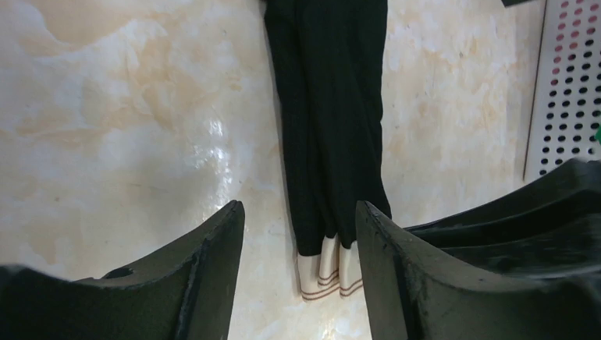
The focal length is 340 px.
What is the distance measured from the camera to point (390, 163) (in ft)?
0.922

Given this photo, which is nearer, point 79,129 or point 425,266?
point 425,266

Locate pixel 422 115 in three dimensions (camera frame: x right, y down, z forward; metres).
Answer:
(0.110, -0.050, 0.303)

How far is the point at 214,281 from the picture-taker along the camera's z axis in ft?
0.326

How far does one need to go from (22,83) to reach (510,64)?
1.532 feet

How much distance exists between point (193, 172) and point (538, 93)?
18.65 inches

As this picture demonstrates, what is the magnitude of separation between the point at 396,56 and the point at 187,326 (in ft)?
0.842

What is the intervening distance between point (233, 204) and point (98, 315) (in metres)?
0.089

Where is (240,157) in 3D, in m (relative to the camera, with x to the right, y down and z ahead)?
(-0.035, -0.007, 0.197)

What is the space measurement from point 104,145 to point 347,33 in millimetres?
162

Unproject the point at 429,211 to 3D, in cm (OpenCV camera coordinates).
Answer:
(12.3, 4.0, 32.3)

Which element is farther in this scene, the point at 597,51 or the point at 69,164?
the point at 597,51

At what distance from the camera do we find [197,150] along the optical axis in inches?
7.10

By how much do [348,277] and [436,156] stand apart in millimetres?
158

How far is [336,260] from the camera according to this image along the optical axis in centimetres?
22.6

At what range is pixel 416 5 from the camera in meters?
0.284

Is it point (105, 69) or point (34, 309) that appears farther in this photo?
point (105, 69)

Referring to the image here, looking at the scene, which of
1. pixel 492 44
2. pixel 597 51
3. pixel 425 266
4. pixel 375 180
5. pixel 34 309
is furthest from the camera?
pixel 597 51

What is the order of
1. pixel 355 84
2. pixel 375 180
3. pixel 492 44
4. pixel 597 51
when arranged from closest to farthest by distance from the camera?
pixel 355 84 < pixel 375 180 < pixel 492 44 < pixel 597 51

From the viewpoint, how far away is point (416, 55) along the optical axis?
290mm

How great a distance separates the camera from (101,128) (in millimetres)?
152

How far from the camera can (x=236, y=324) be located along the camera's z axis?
8.07 inches

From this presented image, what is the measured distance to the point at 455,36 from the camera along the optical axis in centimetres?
32.5
